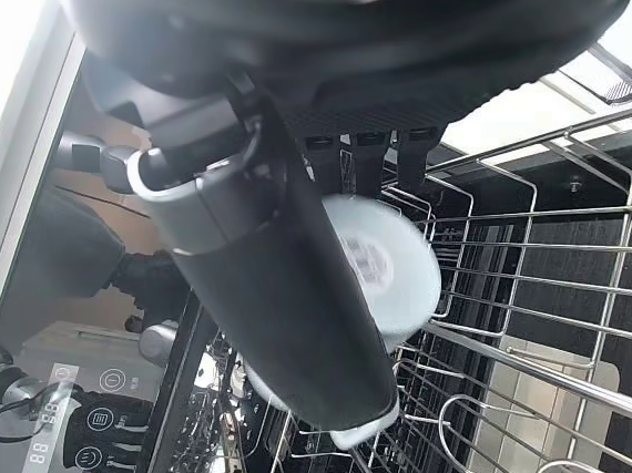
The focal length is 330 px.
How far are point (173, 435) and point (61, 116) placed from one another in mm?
198

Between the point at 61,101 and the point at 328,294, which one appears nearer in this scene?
the point at 328,294

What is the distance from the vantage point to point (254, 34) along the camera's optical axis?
0.045 meters

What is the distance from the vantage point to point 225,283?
0.061 metres

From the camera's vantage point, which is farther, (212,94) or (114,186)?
(114,186)

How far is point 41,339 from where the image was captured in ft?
0.608

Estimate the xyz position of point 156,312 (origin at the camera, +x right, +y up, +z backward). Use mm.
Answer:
(-103, -50, -217)

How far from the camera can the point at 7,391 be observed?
0.584ft

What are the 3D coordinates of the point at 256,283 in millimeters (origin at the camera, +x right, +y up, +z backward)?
(-11, -9, -61)

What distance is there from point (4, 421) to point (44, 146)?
0.149 m

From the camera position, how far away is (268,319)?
0.214ft

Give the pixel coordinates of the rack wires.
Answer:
(543, 301)

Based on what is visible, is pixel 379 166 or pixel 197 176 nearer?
pixel 197 176

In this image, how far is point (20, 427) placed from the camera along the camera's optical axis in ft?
0.594

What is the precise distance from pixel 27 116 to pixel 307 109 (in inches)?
7.04

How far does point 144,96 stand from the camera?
52 mm

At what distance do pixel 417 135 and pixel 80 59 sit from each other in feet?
0.601

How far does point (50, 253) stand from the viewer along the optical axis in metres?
0.184
